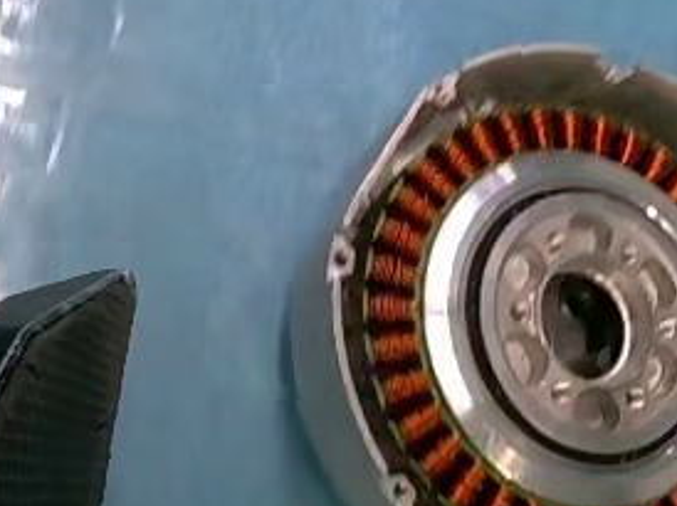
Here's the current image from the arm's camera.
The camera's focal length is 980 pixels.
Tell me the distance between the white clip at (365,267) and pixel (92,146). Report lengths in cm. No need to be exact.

no white clip visible

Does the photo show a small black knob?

no

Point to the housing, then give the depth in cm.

(562,331), 16 cm

